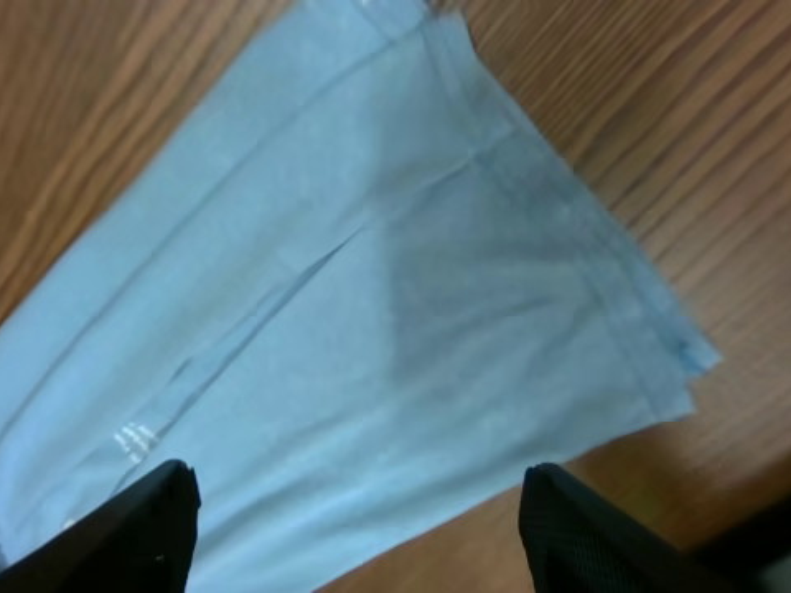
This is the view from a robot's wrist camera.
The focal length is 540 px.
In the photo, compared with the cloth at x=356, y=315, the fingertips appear lower.
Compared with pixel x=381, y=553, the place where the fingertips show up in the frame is higher.
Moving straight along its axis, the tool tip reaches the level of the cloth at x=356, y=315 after 15 centimeters.
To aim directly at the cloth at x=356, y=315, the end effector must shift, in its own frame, down.
